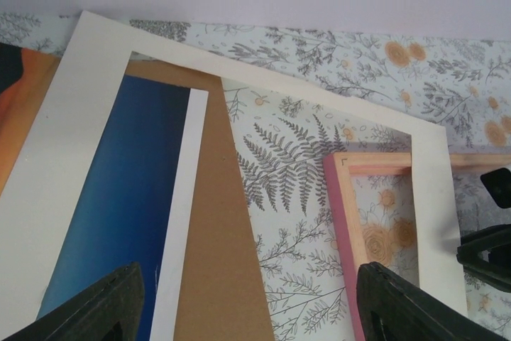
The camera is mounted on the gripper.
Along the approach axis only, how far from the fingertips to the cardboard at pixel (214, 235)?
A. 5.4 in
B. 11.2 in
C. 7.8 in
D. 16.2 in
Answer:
A.
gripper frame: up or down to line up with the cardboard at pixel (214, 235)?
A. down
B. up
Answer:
A.
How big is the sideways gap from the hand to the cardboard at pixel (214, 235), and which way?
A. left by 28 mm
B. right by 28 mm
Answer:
A.
